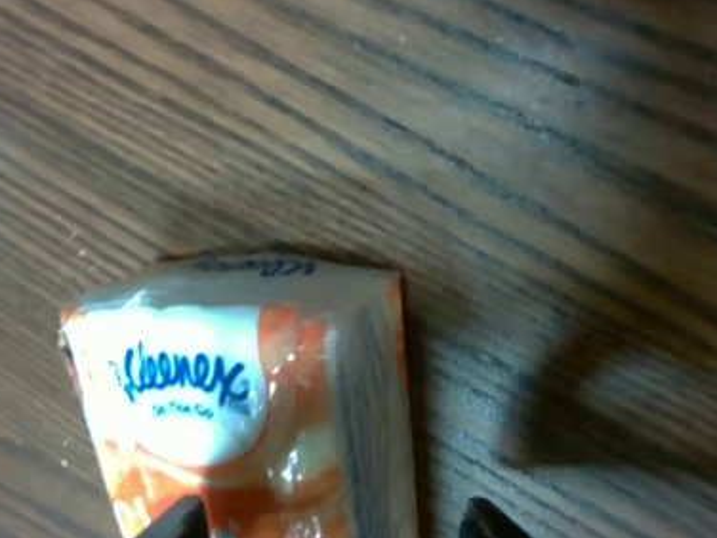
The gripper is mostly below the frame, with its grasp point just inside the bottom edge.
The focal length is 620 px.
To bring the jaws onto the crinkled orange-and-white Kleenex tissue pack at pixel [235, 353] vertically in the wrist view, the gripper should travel 0.030 m up.
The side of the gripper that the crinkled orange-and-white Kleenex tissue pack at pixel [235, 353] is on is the left.
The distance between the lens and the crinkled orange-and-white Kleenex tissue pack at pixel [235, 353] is 0.084 m.
